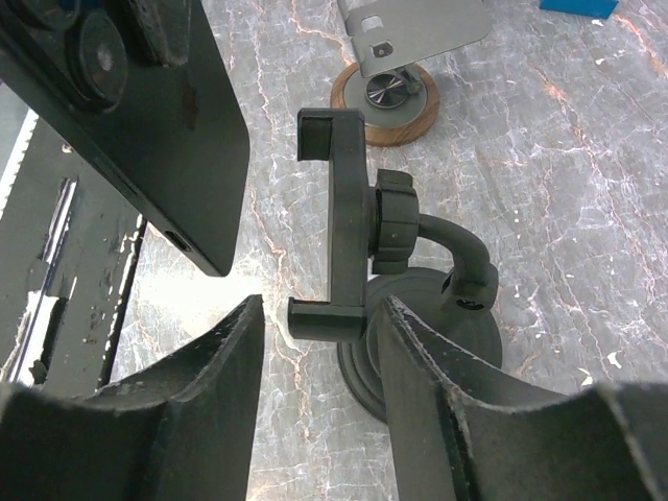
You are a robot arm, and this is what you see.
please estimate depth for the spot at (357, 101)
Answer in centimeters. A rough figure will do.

Close to 38 cm.

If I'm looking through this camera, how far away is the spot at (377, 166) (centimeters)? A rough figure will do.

Somewhere near 37 cm.

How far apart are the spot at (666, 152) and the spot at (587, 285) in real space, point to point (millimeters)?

approx 143 mm

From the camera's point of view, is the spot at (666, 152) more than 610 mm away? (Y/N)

N

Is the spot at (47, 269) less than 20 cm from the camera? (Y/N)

N

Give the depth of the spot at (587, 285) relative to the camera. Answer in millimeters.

333 mm.

